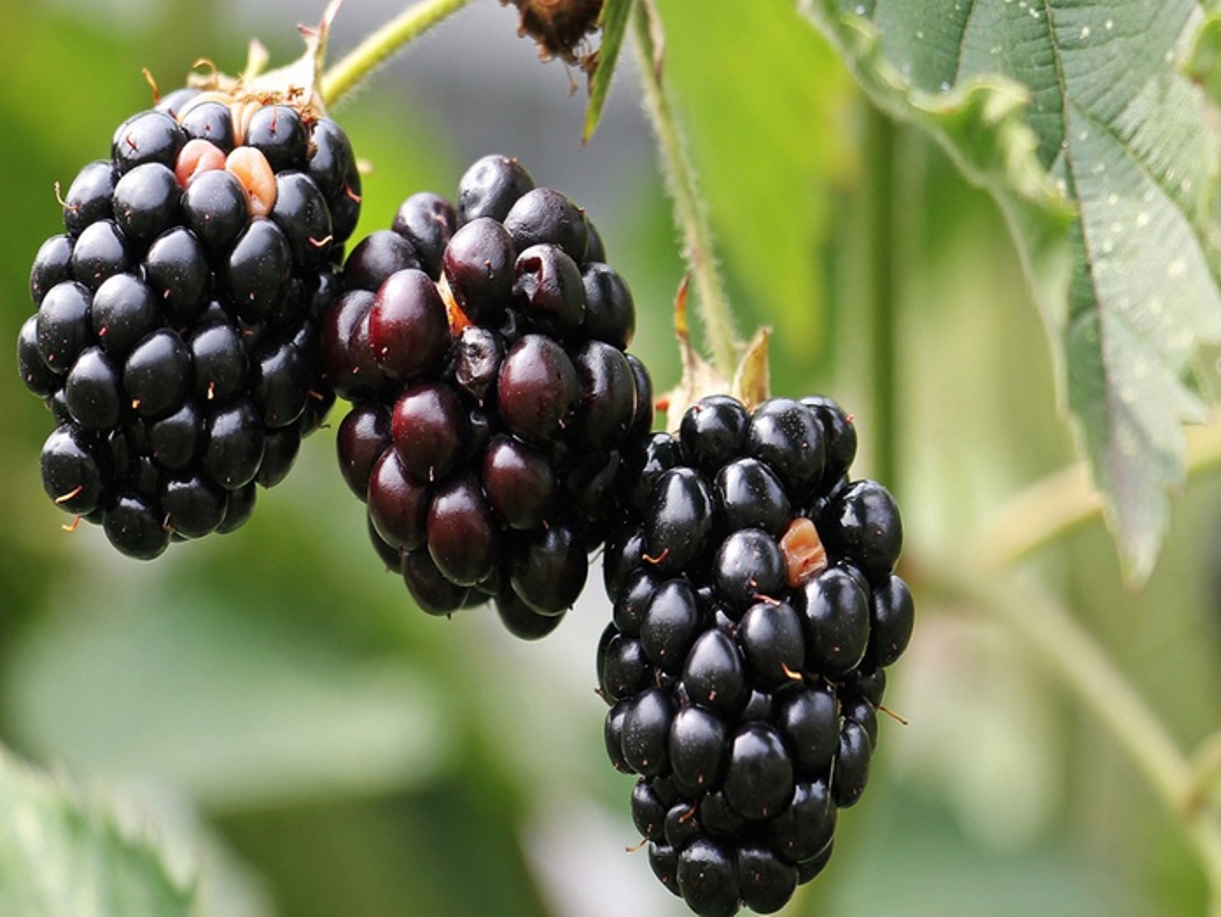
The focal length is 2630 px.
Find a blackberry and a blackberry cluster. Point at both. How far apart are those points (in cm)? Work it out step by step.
Blackberry: at (189, 314), depth ≈ 13.9 cm
Blackberry cluster: at (487, 394), depth ≈ 13.7 cm
Difference in the image plane ≈ 1.6 cm
Depth difference = 13.9 - 13.7 = 0.2 cm
Distance = sqrt(difference in the image plane^2 + depth difference^2) = sqrt(1.6^2 + 0.2^2) = 1.6 cm
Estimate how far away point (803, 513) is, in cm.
13.8
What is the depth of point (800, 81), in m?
0.197
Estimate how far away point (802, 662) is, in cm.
13.3
